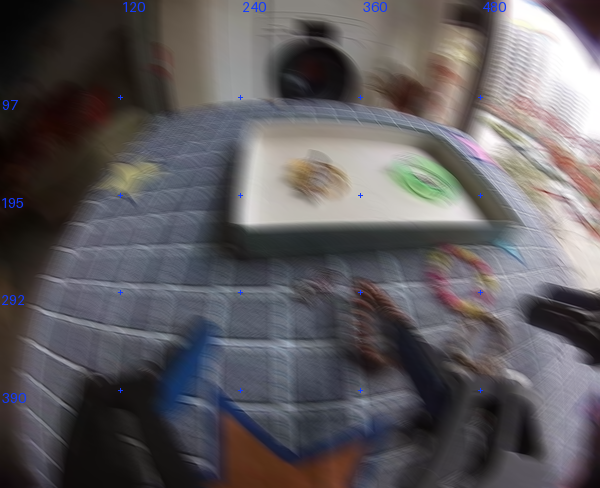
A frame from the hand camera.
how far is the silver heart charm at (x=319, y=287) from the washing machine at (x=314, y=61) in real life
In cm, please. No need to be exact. 132 cm
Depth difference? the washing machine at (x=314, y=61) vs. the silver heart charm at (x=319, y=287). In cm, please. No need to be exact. 76 cm
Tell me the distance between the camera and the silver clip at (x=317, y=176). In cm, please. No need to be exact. 22 cm
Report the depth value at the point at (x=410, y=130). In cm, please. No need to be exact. 29 cm
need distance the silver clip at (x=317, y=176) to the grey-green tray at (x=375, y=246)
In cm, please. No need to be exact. 10 cm
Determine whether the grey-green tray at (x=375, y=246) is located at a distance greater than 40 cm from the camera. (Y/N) N
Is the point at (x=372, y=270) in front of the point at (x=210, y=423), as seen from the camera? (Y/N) N
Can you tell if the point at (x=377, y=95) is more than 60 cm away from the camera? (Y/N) Y
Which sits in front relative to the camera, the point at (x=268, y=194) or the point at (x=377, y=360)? the point at (x=377, y=360)
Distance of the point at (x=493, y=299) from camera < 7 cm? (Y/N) N
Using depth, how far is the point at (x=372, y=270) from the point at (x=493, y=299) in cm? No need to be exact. 13 cm
